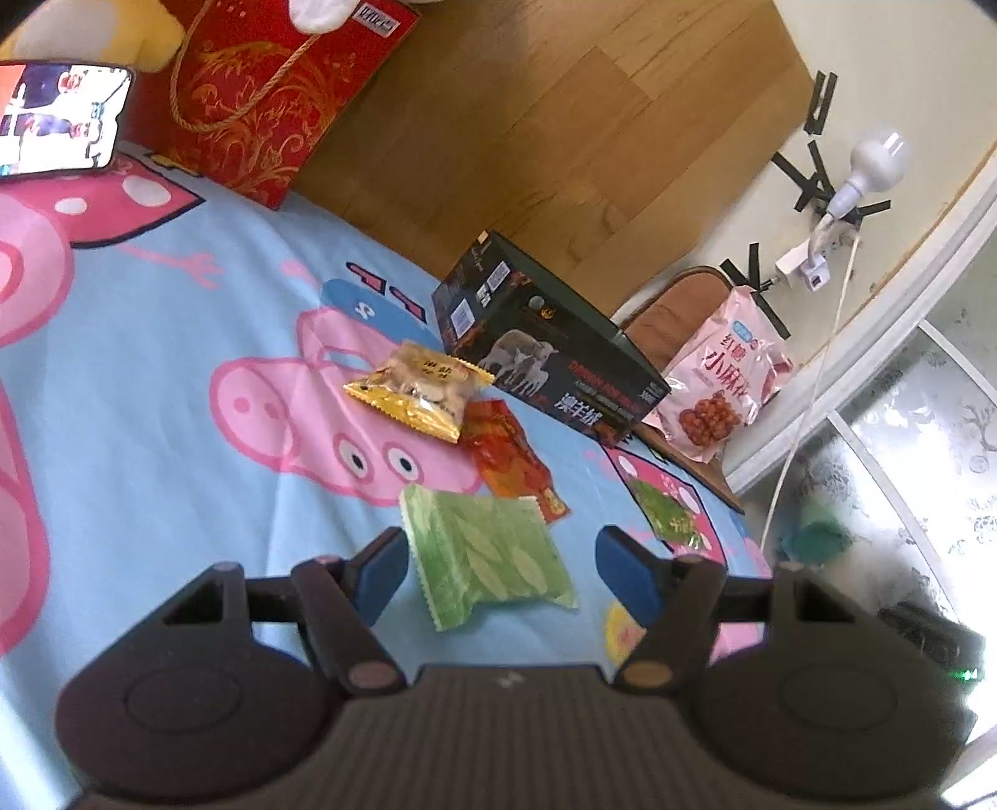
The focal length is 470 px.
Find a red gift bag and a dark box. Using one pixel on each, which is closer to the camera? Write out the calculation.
Red gift bag: at (261, 88), depth ≈ 23.1 cm
Dark box: at (506, 316), depth ≈ 31.7 cm
Comparison: 23.1 < 31.7
Closer to the camera: red gift bag
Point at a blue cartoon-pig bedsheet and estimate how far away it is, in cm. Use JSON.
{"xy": [185, 333], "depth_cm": 16.5}
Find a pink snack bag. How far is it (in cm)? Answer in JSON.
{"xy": [732, 367], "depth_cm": 54.9}
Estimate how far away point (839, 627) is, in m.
0.061
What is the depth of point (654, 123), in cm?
40.1
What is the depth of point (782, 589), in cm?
7.7
